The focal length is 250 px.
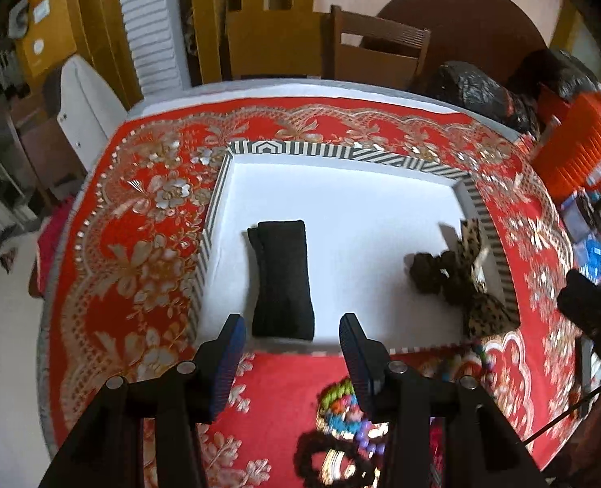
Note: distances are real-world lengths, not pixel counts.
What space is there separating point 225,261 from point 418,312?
0.198 metres

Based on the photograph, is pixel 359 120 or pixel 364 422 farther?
pixel 359 120

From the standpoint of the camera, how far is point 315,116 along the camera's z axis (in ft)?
1.253

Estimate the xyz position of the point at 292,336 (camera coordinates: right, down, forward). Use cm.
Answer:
(-0.6, 7.3, 18.7)

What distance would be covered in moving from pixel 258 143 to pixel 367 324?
0.759 ft

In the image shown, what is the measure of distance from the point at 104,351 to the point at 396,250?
0.324 meters

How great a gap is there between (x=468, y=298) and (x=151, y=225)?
1.180 ft

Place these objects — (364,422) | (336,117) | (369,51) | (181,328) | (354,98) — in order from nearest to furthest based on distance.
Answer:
(364,422) < (181,328) < (336,117) < (354,98) < (369,51)

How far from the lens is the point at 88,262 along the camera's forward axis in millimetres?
218

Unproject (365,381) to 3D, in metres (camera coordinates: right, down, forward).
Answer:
(0.022, 0.046, 0.073)

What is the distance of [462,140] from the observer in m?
0.414

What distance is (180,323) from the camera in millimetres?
201

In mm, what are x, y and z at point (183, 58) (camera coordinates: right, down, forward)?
(-490, -804, 759)

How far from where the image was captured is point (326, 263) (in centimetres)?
24.1

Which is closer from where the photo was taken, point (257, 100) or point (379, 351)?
point (379, 351)

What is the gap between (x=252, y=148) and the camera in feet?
0.927

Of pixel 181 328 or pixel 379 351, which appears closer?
pixel 379 351

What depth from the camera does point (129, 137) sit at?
338 mm

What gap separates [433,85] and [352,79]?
0.305m

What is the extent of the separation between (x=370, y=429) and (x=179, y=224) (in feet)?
0.926

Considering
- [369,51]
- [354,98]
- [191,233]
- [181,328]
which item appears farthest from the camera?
[369,51]

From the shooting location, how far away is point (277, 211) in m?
0.268

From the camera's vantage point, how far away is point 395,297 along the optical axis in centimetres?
22.9
